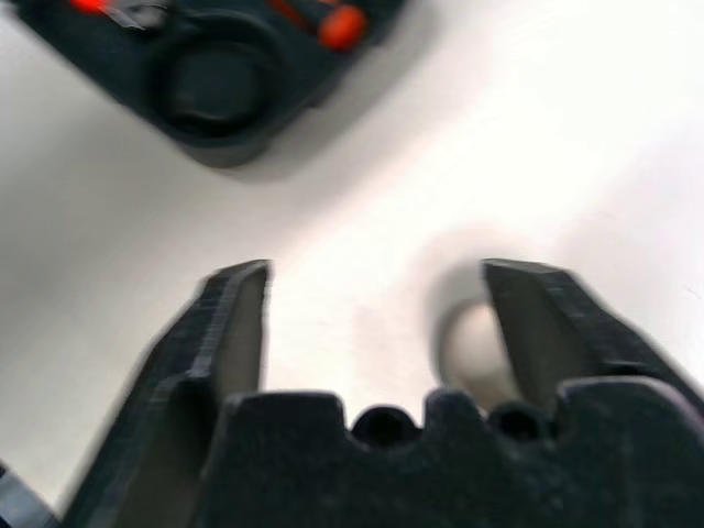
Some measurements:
Distance from the spot at pixel (193, 110) to the spot at pixel (276, 69)? Measure in centimeters. Tell me briefly.

Looks like 3.6 centimeters.

Distance from the spot at pixel (239, 312) to the spot at pixel (220, 342)? Measure in centimeters. Tell me briefly.

Looks like 1.0 centimeters.

Distance from the spot at pixel (212, 299) to the spot at pixel (542, 250)? Measure in centimeters. Tell me briefly.

Looks like 14.9 centimeters.

Find the depth of the spot at pixel (220, 342). Measure in centimeters. Tell me briefly.

The depth is 6.6 centimeters.

Tell me which of the spot at pixel (193, 110) and the spot at pixel (212, 299) sits nearer to the lens. Tell me briefly.

Looks like the spot at pixel (212, 299).

I'm trying to tell which is farther from the camera, the spot at pixel (542, 250) or the spot at pixel (162, 356). Tell me briefly.

The spot at pixel (542, 250) is the more distant one.

